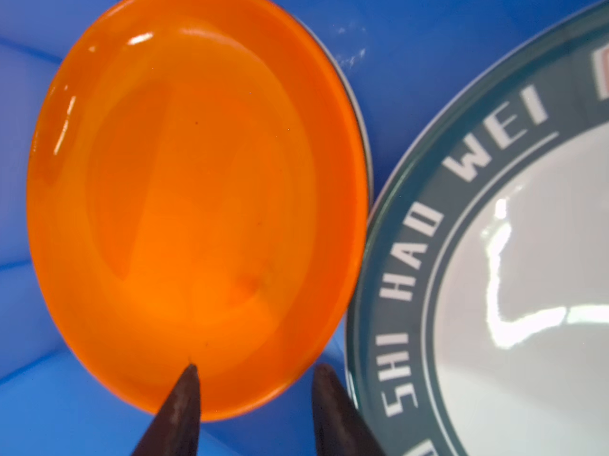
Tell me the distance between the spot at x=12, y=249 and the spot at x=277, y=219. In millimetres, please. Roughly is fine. 131
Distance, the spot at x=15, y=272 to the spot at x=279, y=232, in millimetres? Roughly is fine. 136
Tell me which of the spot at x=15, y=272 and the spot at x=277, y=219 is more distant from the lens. spot at x=15, y=272
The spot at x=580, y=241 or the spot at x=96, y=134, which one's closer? spot at x=580, y=241
